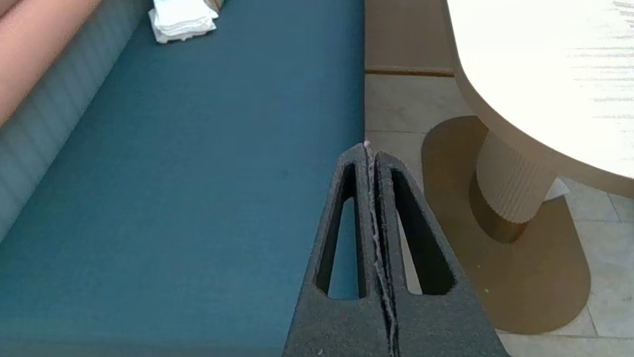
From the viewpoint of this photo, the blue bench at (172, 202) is 26.6in away.
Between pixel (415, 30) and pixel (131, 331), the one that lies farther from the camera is pixel (415, 30).
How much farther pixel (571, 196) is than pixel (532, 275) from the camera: 8.0in.
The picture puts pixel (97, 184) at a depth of 27.7in.
